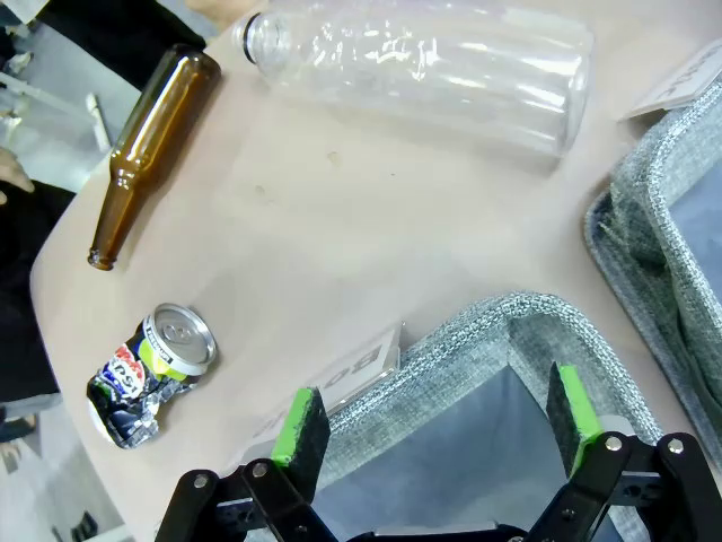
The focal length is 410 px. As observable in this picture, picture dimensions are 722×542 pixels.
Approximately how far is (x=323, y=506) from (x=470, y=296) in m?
0.17

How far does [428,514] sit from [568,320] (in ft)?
0.53

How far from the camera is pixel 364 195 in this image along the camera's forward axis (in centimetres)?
26.4

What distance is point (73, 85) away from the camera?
1743 millimetres

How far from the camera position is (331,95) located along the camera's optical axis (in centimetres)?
27.9

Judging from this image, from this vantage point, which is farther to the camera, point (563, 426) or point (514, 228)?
point (514, 228)

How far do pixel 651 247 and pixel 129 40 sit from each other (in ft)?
4.31

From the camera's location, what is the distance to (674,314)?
0.19 metres

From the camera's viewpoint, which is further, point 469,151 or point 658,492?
point 469,151

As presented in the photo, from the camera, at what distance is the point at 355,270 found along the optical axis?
26.0 cm

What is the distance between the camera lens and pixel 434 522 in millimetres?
224

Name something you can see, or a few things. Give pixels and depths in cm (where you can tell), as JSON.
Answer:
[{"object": "crumpled blue-and-green can", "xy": [151, 373], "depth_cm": 24.2}, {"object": "brown glass bottle", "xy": [147, 148]}, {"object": "clear plastic bottle", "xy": [417, 69]}]

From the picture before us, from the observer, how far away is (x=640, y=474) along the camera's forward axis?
0.257 ft

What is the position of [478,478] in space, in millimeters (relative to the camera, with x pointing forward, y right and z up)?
(220, 71, -121)

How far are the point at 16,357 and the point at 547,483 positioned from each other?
0.52 metres

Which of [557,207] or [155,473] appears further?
[155,473]

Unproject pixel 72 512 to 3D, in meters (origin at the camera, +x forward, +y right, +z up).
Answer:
(1.356, -1.370, -1.112)

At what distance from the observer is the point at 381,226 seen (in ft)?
0.85
